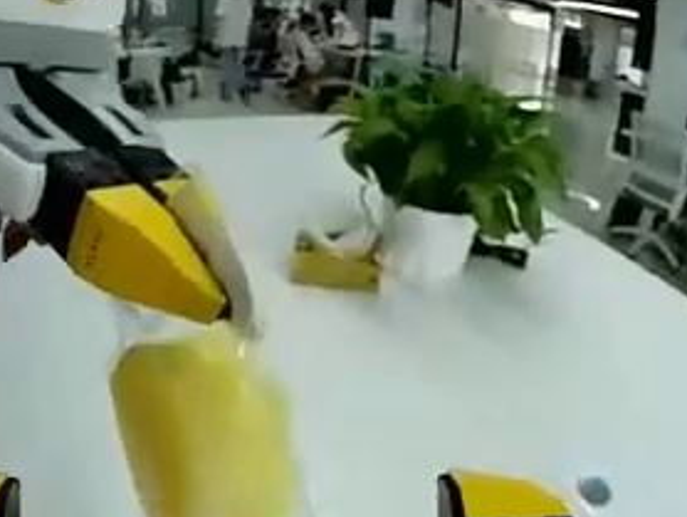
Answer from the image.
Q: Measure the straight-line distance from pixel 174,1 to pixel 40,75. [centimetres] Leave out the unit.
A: 619.1
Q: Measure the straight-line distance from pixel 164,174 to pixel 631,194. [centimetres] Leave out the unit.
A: 365.2
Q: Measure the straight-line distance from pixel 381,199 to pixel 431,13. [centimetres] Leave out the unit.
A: 590.3
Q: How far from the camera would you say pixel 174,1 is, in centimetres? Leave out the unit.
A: 532.8
